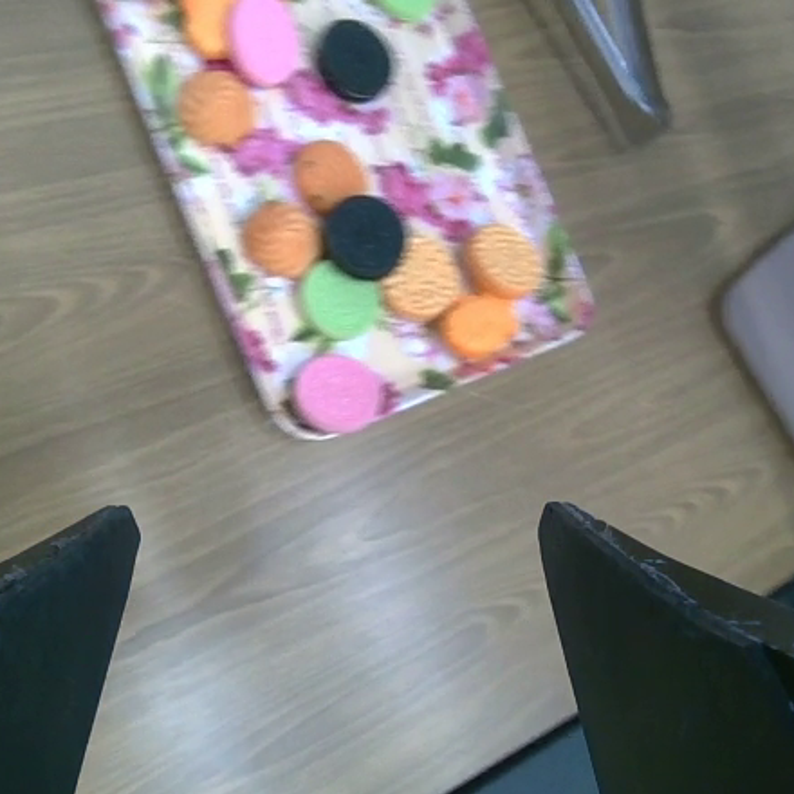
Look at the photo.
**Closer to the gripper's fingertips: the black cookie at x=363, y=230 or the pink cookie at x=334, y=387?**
the pink cookie

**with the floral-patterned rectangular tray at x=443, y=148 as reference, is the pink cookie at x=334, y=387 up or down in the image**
down

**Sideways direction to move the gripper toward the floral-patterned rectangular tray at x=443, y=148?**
right

